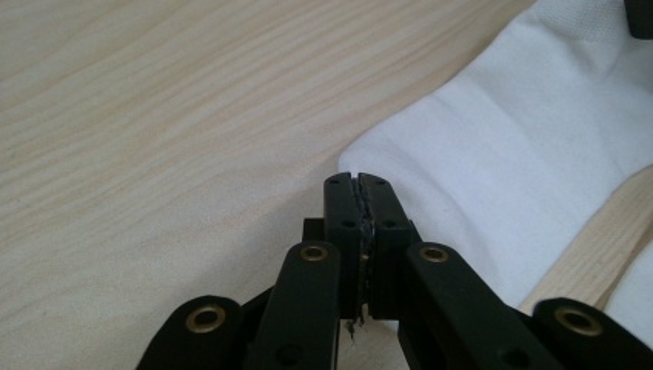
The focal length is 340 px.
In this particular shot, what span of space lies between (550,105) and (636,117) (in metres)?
0.042

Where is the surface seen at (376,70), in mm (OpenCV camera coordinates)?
(24, -54, 158)

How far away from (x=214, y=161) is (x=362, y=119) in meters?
0.064

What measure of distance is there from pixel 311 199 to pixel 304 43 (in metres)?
0.080

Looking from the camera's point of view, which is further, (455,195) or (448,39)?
(448,39)

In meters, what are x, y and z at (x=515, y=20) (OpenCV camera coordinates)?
(0.095, -0.083, 0.167)

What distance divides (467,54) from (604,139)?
0.072m

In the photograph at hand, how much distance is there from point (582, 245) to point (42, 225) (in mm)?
200

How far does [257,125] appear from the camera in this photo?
13.9cm

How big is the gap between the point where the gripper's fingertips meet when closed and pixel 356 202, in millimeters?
24

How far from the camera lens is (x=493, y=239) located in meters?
0.119

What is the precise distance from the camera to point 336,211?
8.3 cm

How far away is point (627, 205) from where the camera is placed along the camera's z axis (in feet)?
0.456

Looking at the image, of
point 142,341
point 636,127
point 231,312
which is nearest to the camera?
point 231,312

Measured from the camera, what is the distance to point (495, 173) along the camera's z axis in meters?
0.136

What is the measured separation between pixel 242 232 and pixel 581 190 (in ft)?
0.458

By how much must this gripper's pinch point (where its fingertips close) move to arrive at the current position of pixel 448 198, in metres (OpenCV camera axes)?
(0.032, -0.003, 0.000)

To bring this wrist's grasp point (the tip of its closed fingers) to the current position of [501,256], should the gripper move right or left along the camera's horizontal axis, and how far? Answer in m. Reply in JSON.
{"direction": "right", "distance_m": 0.054}

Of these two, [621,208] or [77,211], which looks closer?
[77,211]

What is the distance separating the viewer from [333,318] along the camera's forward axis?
5.4 centimetres

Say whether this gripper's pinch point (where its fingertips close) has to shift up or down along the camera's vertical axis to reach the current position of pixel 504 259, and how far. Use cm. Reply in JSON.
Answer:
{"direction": "down", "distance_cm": 2.0}

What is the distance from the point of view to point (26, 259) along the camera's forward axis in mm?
110

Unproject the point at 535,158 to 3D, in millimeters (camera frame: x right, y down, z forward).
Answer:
(89, -12, 142)

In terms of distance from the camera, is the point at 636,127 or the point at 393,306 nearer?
the point at 393,306

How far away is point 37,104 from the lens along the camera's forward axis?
0.440ft

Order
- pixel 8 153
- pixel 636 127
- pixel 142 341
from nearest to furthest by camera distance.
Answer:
1. pixel 142 341
2. pixel 8 153
3. pixel 636 127

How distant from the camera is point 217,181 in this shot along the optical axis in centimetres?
12.7
